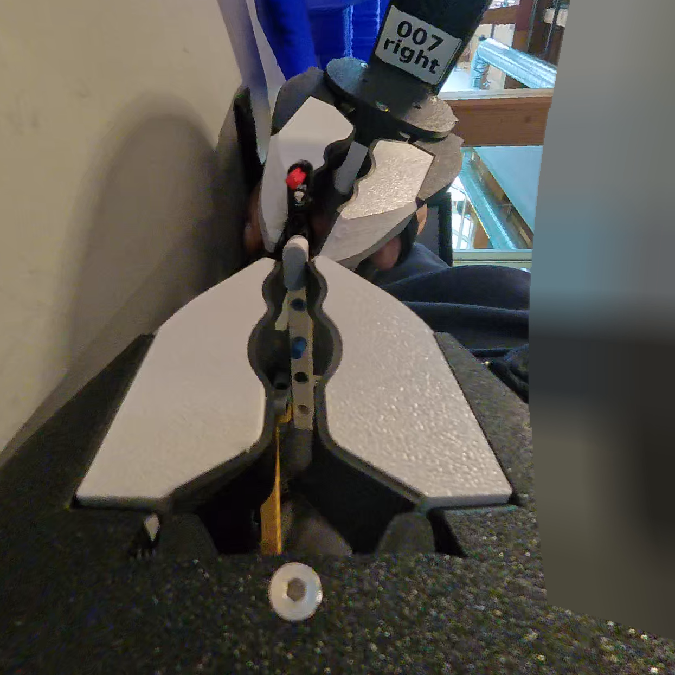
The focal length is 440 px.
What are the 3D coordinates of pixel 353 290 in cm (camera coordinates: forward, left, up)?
(10.9, -0.3, 1.2)

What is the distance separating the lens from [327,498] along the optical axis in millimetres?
80

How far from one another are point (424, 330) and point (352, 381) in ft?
0.076

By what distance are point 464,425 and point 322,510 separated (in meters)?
0.218

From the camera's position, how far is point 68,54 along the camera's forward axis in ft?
0.251

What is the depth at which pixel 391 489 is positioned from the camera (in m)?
0.069

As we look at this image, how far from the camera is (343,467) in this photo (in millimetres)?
72

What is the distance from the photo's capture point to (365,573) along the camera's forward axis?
0.055m

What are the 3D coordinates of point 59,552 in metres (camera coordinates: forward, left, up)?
(0.057, 0.037, -0.028)

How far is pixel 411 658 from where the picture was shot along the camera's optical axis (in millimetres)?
49

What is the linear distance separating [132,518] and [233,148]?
177 mm

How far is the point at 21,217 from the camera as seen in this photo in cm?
6.8

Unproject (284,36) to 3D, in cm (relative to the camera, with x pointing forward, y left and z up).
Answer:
(28.3, 3.8, 21.1)

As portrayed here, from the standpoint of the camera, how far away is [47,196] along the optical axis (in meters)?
0.074

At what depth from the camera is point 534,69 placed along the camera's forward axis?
4153mm
